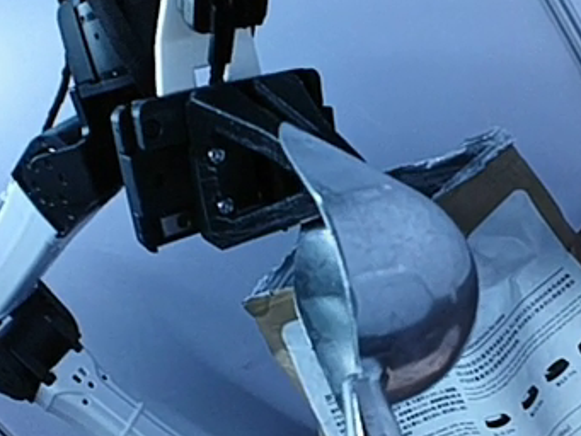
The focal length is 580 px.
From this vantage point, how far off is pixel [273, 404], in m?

Approx. 0.768m

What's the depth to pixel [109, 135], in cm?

Approx. 33.0cm

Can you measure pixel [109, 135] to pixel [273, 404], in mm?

Approx. 537mm

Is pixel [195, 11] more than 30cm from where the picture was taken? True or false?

False

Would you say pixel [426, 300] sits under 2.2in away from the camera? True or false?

False

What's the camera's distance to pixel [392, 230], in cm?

Approx. 12.1cm

